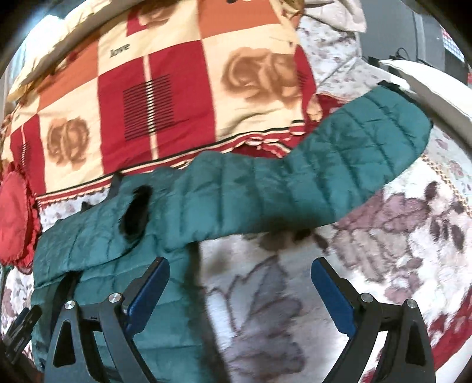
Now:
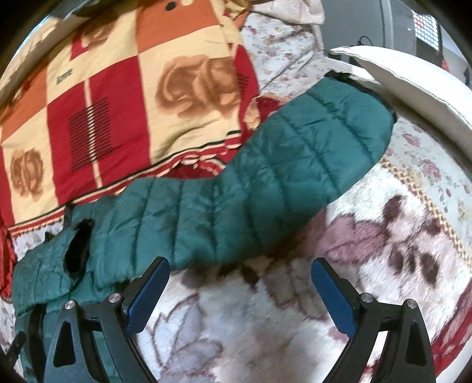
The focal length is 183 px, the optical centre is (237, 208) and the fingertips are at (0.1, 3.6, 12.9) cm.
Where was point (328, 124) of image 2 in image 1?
[385, 123]
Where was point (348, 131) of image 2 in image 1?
[399, 130]
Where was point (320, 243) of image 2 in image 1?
[378, 216]
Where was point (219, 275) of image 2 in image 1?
[295, 239]
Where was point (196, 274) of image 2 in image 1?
[272, 238]
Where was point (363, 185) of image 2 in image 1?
[410, 172]
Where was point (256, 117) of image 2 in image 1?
[319, 110]
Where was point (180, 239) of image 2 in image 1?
[266, 202]
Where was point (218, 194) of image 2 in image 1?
[287, 173]
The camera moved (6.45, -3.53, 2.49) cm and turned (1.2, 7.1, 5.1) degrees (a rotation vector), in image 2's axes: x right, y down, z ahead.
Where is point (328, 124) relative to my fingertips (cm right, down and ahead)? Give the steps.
Match in image 1: (385, 123)
Lens distortion: too large to triangulate
Estimated depth ~ 15.3 cm
Right of the camera ~ 9.2 cm
Down from the camera ~ -8.6 cm
From the fingertips = (right, down, depth) - fingertips = (9.2, -8.6, 15.3) - (0.1, 3.6, 12.9) = (9.1, -12.2, 2.4) cm
Between the fingers? no
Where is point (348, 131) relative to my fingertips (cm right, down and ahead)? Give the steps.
Match in image 1: (399, 130)
Lens distortion: too large to triangulate
Estimated depth ~ 13.8 cm
Right of the camera ~ 10.5 cm
Down from the camera ~ -7.3 cm
From the fingertips = (right, down, depth) - fingertips = (10.5, -7.3, 13.8) - (0.1, 3.6, 12.9) = (10.4, -10.9, 0.9) cm
Between the fingers? no
